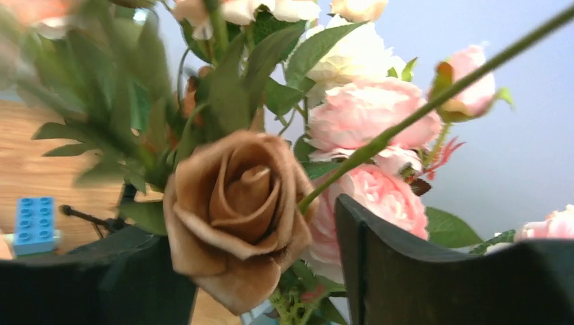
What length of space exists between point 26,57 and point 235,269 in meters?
0.141

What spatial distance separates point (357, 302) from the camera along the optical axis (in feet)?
0.322

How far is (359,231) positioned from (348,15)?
8.72 inches

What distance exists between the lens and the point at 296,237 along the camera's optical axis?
0.093 m

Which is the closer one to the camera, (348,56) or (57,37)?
(57,37)

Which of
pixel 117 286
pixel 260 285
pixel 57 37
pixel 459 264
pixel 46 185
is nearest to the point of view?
pixel 459 264

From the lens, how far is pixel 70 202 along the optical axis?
48.3cm

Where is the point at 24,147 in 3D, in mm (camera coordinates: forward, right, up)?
(517, -467, 24)

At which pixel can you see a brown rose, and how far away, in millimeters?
[233, 210], 87 millimeters

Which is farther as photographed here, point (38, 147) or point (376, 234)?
point (38, 147)

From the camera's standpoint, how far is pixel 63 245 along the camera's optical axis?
429 millimetres

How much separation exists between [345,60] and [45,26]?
0.155 meters

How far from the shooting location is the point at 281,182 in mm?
88

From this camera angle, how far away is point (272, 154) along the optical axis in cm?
8.8

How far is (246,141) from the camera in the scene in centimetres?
8.8

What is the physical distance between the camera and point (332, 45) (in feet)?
0.549

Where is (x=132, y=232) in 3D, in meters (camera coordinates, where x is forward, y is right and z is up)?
(0.090, -0.047, -0.022)

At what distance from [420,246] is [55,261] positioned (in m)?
0.082
